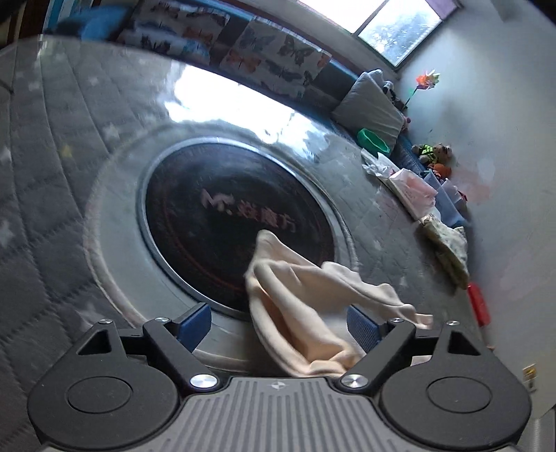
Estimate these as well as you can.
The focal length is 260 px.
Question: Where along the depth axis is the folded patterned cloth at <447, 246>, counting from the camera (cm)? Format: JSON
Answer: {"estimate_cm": 49.7}

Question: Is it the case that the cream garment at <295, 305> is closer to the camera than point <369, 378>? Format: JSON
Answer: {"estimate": false}

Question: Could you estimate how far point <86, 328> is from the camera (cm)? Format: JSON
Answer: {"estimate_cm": 12.8}

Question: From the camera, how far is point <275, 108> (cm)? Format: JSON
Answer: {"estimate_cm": 47.1}

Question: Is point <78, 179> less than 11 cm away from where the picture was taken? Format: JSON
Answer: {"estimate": false}

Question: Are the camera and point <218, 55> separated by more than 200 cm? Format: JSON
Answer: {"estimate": false}

